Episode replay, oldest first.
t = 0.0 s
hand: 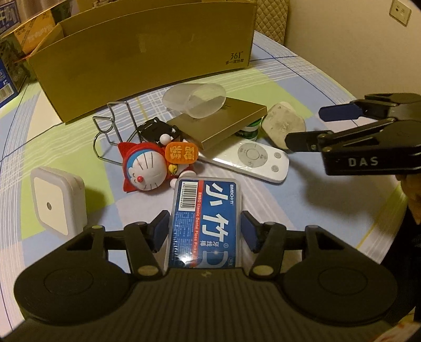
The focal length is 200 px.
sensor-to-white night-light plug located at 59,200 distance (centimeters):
13.1
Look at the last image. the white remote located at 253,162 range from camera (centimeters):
19.3
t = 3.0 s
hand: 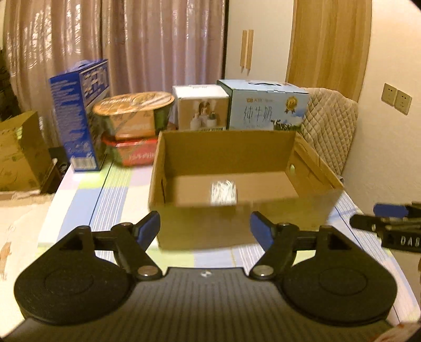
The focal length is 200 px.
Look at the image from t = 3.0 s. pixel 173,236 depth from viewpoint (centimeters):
29.2
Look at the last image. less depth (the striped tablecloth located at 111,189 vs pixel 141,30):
striped tablecloth located at 111,189
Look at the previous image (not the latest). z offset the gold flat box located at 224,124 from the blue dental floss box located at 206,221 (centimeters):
4.8
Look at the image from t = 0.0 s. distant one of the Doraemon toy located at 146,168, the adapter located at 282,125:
adapter
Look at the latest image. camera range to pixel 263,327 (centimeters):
3.6
